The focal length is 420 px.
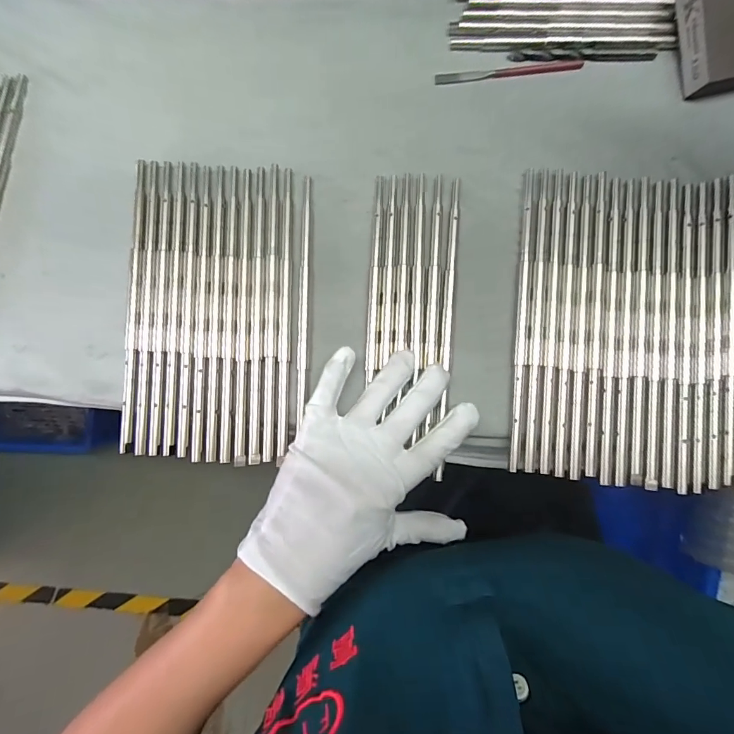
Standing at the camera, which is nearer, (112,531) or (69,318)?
(69,318)

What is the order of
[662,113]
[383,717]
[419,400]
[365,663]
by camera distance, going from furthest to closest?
1. [662,113]
2. [419,400]
3. [365,663]
4. [383,717]

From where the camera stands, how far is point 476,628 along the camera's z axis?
20.6 centimetres

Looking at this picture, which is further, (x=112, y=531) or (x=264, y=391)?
(x=112, y=531)

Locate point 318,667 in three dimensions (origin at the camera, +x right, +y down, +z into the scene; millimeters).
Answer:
(-26, 161, 226)

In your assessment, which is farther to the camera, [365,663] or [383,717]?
[365,663]

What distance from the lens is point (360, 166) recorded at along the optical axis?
0.310 meters

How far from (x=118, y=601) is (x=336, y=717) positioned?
3.676 ft

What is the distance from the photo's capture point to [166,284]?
0.303 metres

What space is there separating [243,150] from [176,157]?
0.165 feet

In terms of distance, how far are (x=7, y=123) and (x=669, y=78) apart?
494 mm

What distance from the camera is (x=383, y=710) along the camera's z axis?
0.620ft

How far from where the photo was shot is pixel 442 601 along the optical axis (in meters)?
0.227

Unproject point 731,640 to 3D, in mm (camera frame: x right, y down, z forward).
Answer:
(175, 131, 202)

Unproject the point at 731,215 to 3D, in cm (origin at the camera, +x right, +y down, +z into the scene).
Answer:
(25.3, -10.5, 29.3)

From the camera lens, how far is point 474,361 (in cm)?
30.1

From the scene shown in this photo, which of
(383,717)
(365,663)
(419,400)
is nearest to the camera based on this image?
(383,717)

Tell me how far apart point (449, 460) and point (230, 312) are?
8.03 inches

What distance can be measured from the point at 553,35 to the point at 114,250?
35.9 cm

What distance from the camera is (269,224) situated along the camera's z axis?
0.308m

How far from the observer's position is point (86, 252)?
1.005ft

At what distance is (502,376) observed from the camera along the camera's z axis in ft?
0.974

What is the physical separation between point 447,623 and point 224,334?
225mm
